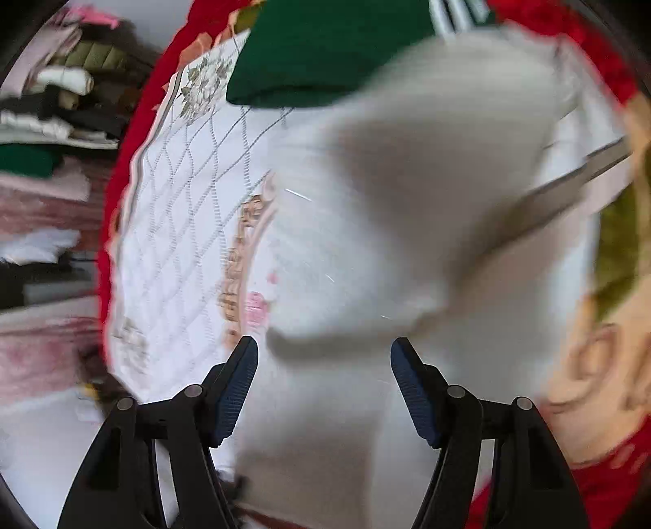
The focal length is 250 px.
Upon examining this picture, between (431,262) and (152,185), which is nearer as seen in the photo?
(431,262)

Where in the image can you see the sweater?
(387, 228)

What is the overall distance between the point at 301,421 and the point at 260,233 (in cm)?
22.7

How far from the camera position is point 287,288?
25.3cm

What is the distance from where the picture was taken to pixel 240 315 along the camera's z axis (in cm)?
27.8

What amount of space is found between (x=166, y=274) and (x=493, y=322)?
43.9 cm

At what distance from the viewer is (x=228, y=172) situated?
281 mm

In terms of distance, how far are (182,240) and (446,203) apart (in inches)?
13.44

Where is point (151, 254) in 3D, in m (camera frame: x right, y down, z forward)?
(-0.306, -0.030, 0.361)

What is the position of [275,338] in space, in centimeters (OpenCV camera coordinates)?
(-5.5, 7.5, 26.6)

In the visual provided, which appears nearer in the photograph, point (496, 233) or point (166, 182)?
point (496, 233)

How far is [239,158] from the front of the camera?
0.896 ft

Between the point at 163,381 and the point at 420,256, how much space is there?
0.489m

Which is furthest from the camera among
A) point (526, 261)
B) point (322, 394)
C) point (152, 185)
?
point (152, 185)

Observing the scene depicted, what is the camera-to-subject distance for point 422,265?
19.9 centimetres

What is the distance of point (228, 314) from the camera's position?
0.286 meters

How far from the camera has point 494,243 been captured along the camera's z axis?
179 millimetres

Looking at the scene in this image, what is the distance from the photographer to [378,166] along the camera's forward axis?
20.5 cm
